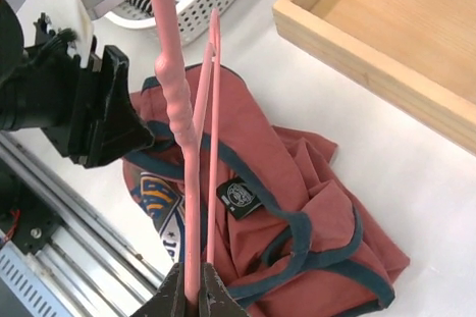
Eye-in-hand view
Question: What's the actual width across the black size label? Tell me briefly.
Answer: 0.028m or so.

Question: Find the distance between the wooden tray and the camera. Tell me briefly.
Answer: I'd say 0.422m.

